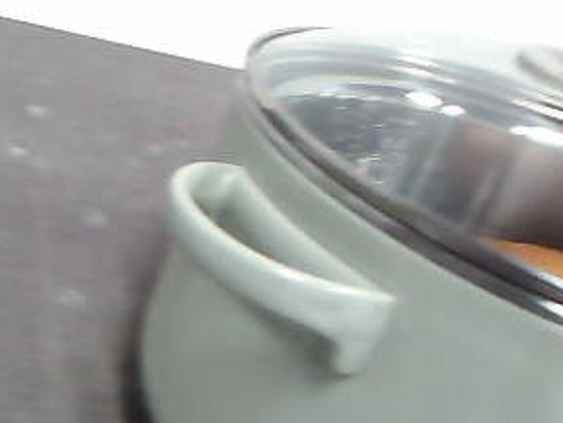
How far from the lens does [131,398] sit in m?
0.344

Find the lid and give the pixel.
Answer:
(513,156)

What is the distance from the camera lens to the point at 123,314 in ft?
1.297

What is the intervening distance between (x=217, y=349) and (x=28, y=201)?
238 mm

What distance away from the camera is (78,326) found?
1.233 feet

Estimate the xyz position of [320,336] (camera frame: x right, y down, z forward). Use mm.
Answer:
(10, 32, 228)

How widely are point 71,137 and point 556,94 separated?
337 millimetres

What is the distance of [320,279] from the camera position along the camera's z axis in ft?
0.721

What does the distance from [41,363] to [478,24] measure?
67.4 cm

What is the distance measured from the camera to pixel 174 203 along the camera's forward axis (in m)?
0.230

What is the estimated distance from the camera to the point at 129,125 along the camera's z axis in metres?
0.609

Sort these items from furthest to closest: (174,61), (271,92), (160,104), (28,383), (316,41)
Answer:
(174,61), (160,104), (316,41), (28,383), (271,92)

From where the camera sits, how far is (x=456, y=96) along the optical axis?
40.2 centimetres

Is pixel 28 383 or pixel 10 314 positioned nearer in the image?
pixel 28 383

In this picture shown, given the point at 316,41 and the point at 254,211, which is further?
the point at 316,41

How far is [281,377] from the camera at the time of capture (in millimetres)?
240

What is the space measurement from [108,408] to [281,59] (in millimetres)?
148

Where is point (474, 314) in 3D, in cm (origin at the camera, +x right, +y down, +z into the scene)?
(4.5, 2.4, 21.2)
